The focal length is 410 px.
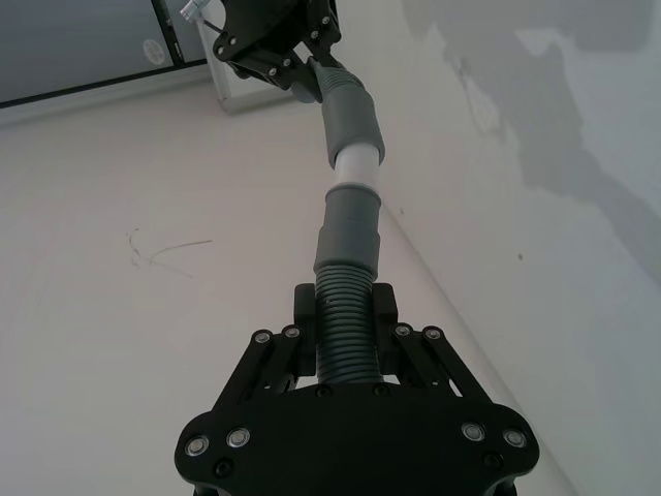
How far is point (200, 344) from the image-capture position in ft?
1.547

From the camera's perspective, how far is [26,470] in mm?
389

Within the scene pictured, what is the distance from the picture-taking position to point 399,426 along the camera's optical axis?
101 millimetres

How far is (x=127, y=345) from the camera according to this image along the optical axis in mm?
475

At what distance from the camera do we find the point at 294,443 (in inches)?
3.75

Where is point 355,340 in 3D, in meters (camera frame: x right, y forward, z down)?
(0.010, 0.154, 0.034)

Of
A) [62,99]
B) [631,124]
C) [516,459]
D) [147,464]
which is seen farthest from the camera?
[62,99]

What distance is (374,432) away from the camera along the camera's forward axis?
3.91 inches

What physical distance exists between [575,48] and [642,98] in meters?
0.058

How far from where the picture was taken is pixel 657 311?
227 mm

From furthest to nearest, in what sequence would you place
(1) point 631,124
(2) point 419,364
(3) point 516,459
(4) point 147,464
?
1. (4) point 147,464
2. (1) point 631,124
3. (2) point 419,364
4. (3) point 516,459

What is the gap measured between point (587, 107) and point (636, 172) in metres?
0.051

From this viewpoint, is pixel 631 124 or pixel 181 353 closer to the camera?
pixel 631 124

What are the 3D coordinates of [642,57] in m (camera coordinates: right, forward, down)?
(0.159, 0.205, -0.098)

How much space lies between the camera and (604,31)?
0.223m

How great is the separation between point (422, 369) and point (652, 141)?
181mm

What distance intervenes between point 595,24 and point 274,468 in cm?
27.8

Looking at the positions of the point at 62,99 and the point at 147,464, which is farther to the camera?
the point at 62,99

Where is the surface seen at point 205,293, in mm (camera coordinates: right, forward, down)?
(-161, 525, 57)

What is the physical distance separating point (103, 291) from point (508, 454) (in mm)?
558

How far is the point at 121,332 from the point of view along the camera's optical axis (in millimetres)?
488

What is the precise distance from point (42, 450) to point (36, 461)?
10 mm
